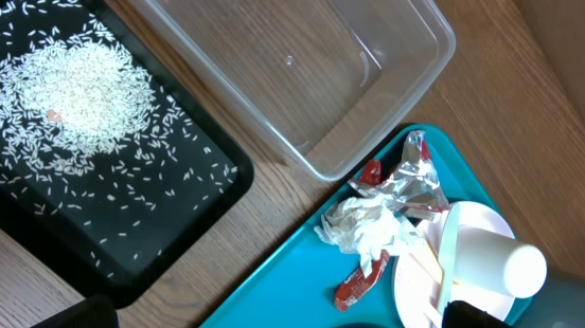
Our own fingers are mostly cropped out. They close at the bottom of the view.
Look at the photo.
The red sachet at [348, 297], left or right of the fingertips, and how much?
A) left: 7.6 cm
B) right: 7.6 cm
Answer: B
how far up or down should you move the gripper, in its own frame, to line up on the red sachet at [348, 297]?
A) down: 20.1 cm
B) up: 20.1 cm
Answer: A
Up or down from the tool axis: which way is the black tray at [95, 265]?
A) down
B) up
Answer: A
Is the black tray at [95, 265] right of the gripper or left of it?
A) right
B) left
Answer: B
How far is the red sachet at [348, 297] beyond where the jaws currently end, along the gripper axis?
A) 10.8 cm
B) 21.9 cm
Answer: B
